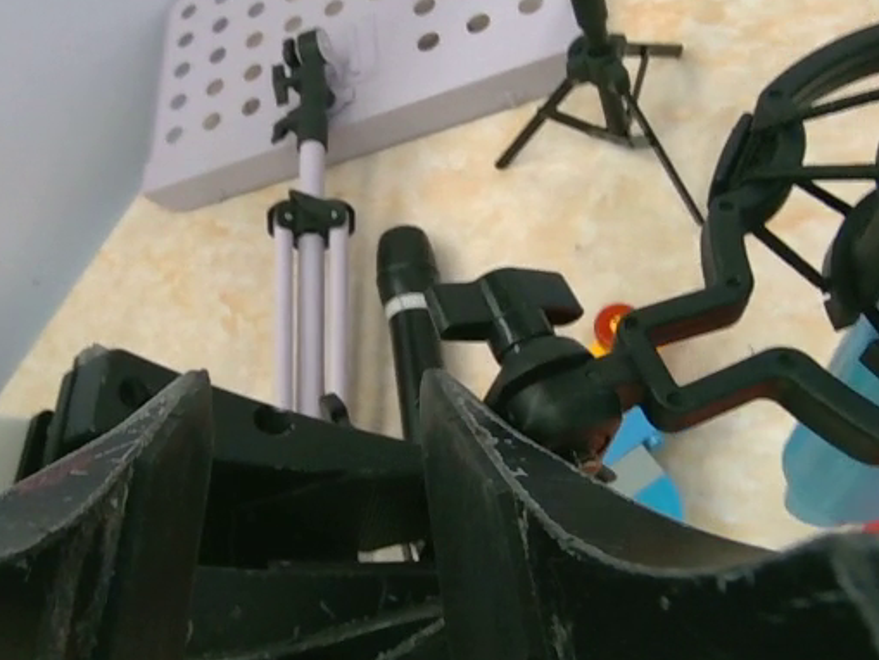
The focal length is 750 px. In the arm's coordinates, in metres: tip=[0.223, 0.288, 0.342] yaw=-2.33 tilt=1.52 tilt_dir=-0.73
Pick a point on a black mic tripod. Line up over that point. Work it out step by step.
Black mic tripod: pixel (598, 52)
Going straight down, the gripper lands at: (383, 450)
Gap right in the picture ≈ 0.085 m
Gap up in the picture ≈ 0.322 m
Picture right, in the arm's axes = (cos(yaw), sin(yaw)) = (cos(-2.33), sin(-2.33)) = (-0.688, -0.725)
Picture up, in the arm's axes = (-sin(yaw), cos(yaw)) = (0.725, -0.688)
Move = gap right × picture right + gap up × picture up = 0.085 × (-0.688, -0.725) + 0.322 × (0.725, -0.688) = (0.175, -0.283) m
New position = tip + move = (0.223, 0.288) + (0.175, -0.283) = (0.398, 0.005) m
Distance to move = √(0.175² + (-0.283)²) = 0.333 m
Lined up before moving (within 0.02 m)? 0.333 ≥ 0.02, so no
